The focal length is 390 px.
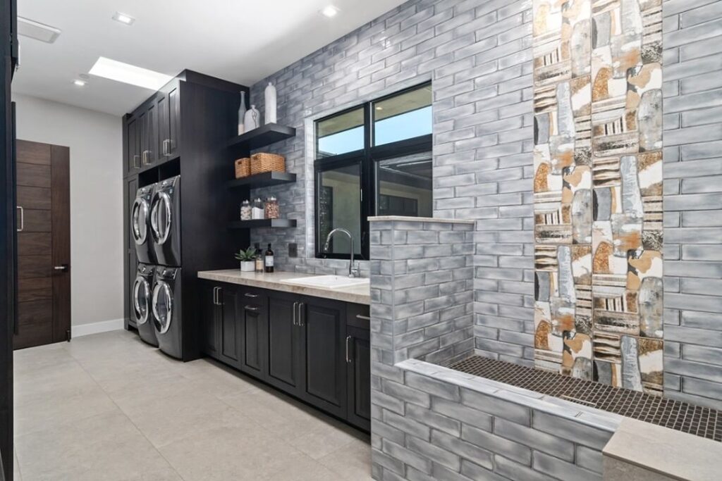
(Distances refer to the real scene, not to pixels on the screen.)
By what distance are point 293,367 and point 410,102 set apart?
6.90 ft

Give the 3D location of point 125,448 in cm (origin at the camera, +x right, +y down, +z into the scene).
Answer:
(-136, 120, 223)

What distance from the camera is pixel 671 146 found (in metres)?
1.68

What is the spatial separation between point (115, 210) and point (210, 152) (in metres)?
2.21

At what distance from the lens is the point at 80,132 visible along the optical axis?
16.0ft

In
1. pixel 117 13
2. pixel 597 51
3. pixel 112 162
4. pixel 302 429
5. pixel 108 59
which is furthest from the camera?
pixel 112 162

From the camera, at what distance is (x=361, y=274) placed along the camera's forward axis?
10.2 feet

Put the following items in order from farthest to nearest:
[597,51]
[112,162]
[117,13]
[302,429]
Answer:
[112,162] → [117,13] → [302,429] → [597,51]

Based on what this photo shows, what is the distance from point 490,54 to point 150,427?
3109 millimetres

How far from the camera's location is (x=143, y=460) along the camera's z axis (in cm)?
210

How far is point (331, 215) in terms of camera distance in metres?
3.49

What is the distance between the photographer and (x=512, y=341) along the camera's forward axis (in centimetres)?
220

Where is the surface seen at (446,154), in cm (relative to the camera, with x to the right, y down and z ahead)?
(55, -55, 248)

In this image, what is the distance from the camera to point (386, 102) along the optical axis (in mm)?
3016

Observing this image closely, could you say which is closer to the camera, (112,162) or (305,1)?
(305,1)

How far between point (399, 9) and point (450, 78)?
765 millimetres

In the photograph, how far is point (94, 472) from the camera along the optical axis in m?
2.01

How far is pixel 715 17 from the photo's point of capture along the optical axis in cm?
158

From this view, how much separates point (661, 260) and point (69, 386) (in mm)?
4150

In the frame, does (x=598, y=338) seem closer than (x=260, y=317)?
Yes

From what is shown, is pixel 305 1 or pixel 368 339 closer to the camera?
pixel 368 339

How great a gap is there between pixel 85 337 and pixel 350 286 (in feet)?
13.5

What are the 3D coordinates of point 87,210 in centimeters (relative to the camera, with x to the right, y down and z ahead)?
(-350, -38, 497)
